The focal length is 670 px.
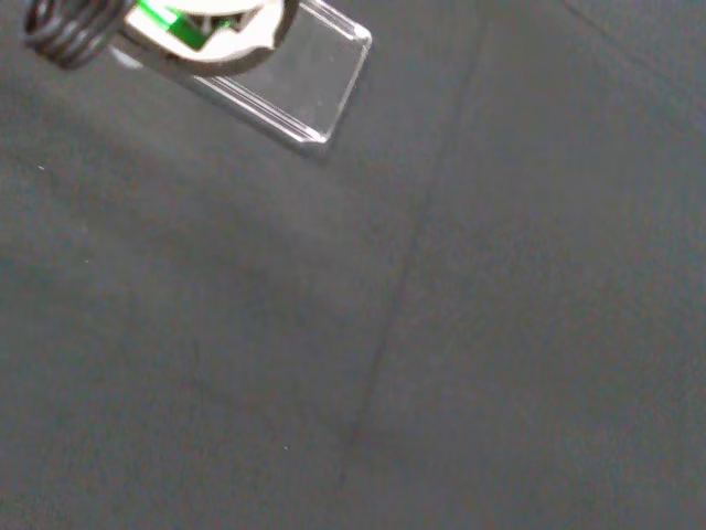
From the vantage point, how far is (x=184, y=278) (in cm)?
31.7

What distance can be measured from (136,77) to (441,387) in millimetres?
225

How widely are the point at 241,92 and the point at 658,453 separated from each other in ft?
1.071

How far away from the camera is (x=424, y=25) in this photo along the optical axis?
460 millimetres

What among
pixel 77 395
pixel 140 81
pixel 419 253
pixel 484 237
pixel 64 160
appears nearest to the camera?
pixel 77 395

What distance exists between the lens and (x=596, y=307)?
437 millimetres

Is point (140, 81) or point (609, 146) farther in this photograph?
point (609, 146)

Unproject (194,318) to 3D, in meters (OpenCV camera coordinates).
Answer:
(-0.075, 0.024, 0.313)

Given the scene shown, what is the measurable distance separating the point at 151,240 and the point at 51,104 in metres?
0.079

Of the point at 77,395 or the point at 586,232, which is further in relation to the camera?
the point at 586,232

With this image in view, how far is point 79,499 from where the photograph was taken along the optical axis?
266mm

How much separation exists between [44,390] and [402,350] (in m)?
0.172

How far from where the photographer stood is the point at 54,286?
11.42 inches

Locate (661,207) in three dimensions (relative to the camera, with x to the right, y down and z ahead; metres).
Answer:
(0.228, -0.044, 0.508)

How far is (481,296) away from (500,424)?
7.4cm

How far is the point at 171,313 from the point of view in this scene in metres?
0.309

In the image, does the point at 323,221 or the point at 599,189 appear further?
the point at 599,189

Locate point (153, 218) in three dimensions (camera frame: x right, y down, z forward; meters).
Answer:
(-0.096, -0.023, 0.322)

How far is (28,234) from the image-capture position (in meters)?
0.293

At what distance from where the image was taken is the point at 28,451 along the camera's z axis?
0.865 ft

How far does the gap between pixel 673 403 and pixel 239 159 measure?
0.312 m

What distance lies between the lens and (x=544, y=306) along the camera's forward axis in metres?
0.417

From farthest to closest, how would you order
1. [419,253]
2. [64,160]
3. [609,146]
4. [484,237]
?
1. [609,146]
2. [484,237]
3. [419,253]
4. [64,160]
